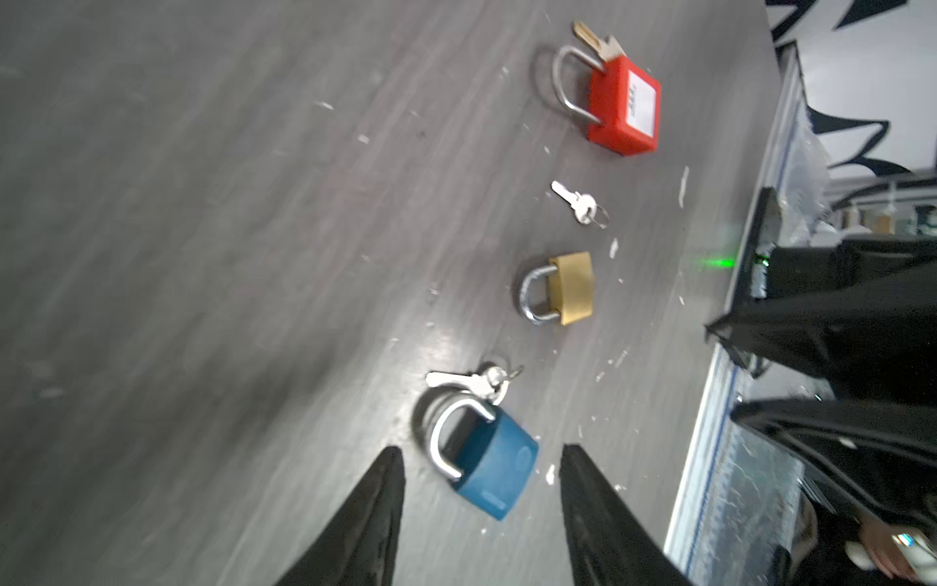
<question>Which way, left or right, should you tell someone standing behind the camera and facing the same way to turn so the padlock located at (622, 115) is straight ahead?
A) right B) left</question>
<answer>A) right</answer>
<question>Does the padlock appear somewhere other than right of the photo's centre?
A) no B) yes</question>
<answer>A) no</answer>
